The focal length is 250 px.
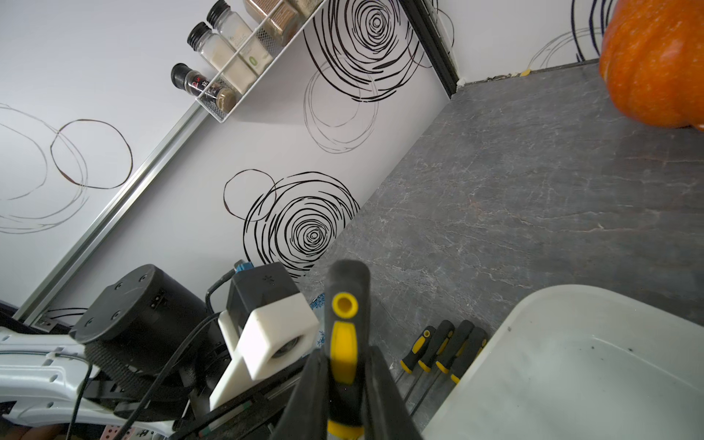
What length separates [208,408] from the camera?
16.5 centimetres

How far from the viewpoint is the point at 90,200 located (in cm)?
47.1

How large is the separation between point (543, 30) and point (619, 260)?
1.409 feet

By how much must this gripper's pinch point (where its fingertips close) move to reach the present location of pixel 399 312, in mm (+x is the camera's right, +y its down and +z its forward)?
(82, 82, 277)

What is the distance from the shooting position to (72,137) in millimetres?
436

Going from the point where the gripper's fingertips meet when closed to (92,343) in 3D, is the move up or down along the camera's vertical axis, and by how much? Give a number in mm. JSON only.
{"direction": "down", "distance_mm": 20}

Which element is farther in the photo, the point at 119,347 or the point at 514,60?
the point at 514,60

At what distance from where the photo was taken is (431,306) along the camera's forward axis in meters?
0.344

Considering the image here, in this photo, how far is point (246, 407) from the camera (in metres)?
0.151

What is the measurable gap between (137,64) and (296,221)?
0.413m

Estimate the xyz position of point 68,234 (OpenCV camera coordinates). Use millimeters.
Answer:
(-534, 27, 473)

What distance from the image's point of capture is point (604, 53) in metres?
0.272

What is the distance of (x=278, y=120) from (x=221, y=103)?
0.483ft

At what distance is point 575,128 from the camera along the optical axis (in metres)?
0.351

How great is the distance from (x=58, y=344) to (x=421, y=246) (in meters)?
0.445

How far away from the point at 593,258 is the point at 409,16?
61.1 cm

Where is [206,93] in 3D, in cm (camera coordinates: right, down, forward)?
(-23.7, -20.0, 42.2)

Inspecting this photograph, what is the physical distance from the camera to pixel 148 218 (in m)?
0.517

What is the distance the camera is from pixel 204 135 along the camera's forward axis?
51.1 centimetres

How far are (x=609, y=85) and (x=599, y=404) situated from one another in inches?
11.68

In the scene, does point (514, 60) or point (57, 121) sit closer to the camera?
point (57, 121)

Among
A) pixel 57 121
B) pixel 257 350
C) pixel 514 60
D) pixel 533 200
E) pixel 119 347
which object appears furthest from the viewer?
pixel 514 60

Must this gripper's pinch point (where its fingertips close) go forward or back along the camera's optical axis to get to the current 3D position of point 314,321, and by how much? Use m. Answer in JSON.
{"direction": "forward", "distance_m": 0.033}

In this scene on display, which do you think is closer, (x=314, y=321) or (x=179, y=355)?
(x=314, y=321)

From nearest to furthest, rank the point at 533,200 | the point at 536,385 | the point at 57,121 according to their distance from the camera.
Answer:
the point at 536,385 → the point at 533,200 → the point at 57,121

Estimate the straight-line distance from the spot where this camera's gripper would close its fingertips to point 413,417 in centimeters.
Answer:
3.8

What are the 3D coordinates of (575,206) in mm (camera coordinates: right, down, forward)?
(275, -14, 292)
